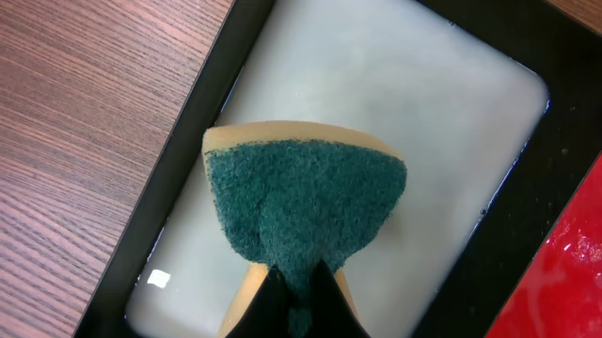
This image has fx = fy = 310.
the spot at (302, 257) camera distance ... 8 cm.
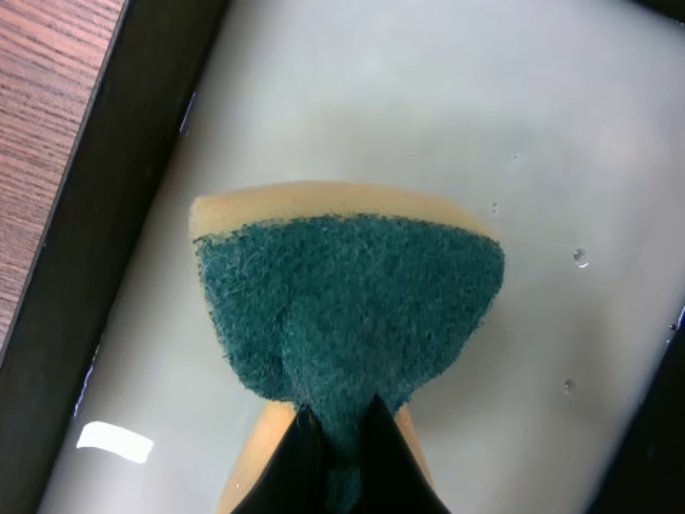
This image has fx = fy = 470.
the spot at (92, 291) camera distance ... 13 cm.
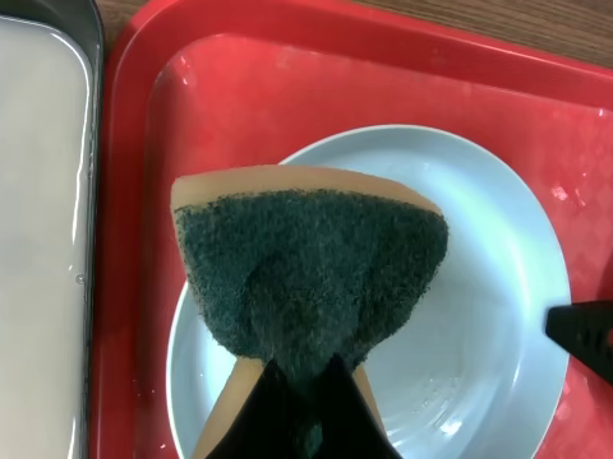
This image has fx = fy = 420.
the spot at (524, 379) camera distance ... 21 cm.
